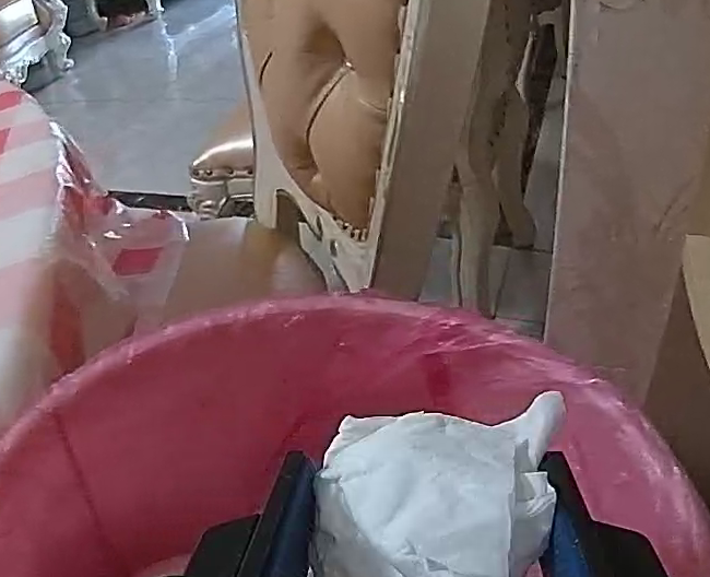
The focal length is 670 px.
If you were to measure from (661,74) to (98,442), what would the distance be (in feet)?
0.840

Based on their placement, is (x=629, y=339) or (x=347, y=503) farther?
(x=629, y=339)

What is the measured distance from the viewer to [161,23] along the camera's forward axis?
12.139 ft

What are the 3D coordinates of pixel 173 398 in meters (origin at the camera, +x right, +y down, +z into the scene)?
(-0.071, 0.042, 0.254)

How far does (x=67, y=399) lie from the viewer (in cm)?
22.6

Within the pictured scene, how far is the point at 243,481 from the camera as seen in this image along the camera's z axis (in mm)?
290

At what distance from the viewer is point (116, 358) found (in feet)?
0.783

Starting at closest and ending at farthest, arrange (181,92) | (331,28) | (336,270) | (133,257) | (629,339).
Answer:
1. (629,339)
2. (331,28)
3. (336,270)
4. (133,257)
5. (181,92)

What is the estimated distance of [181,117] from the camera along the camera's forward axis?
101.16 inches

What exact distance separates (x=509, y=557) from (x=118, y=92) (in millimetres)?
3134

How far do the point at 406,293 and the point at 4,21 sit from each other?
287.2 cm

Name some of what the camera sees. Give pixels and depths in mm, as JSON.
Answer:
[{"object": "crumpled white tissue", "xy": [429, 549], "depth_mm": 94}]

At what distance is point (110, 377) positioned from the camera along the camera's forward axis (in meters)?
0.237

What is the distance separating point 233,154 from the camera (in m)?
1.119

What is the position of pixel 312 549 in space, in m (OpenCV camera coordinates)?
(-0.007, 0.042, 0.103)

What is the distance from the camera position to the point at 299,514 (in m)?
0.101

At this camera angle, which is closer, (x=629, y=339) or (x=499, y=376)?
(x=499, y=376)

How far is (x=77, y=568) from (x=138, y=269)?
1.836 feet
